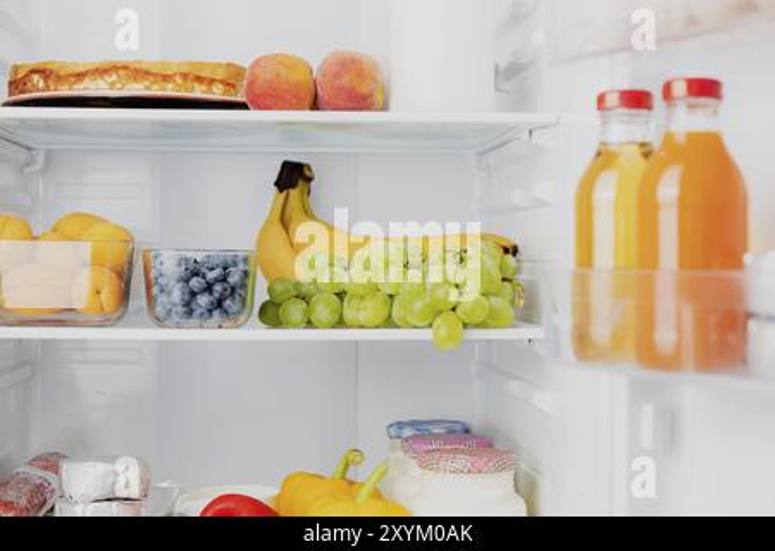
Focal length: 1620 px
### Where along the depth axis is the bunch of bananas seen at [319, 235], counting from the camera?
1.59 metres

### Where along the depth axis is pixel [57, 88], counting from the camera?
1.48 metres

### Where along the depth axis is the glass container with blueberries seen at [198, 288], counting from the camera?
1.44 metres

### Where along the depth axis is pixel [6, 438], counting from the camera?
1.62 metres

### Where along the depth axis is the pink patterned lid seen at [467, 460], counting from the camera?
1.48 metres

### Where along the depth axis is pixel [427, 274], counting from the camera?
1.47 metres

### What's the camera's distance to pixel [49, 405]?
1.67 metres

